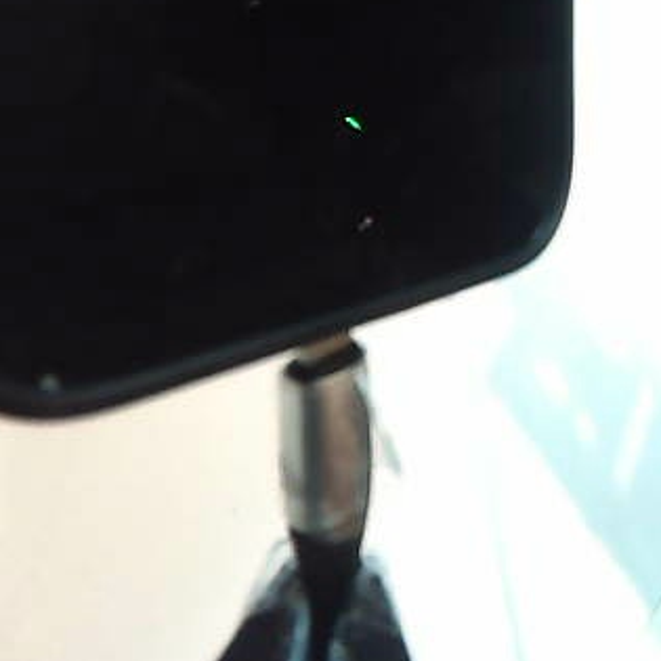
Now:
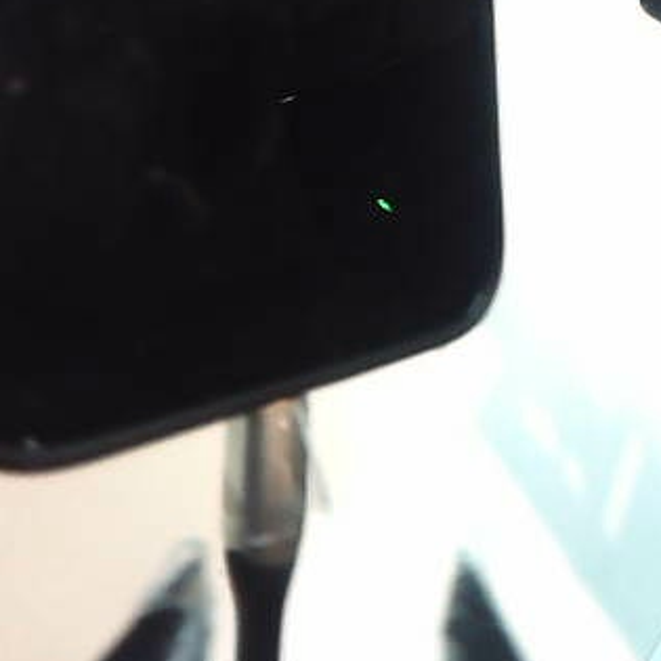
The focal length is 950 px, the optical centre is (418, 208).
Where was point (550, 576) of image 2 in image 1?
[563, 525]
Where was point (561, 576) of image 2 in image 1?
[573, 525]
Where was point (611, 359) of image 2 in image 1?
[623, 313]
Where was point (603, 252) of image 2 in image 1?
[615, 207]
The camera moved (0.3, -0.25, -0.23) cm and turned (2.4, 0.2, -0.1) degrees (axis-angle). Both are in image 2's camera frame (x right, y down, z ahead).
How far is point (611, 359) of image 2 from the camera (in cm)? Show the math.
In image 1: (623, 313)
Lens distortion: small
Without the rotation = (623, 313) rotated by (-2.4, -0.2, 0.1) degrees = (620, 354)
Shift in x = 620 − 611 = 9 px, too small to triangulate
Estimated depth ≈ 38.2 cm
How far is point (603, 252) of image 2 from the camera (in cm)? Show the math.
In image 1: (615, 207)
Lens distortion: small
Without the rotation = (615, 207) rotated by (-2.4, -0.2, 0.1) degrees = (612, 247)
Shift in x = 612 − 603 = 9 px, too small to triangulate
Estimated depth ≈ 41.2 cm
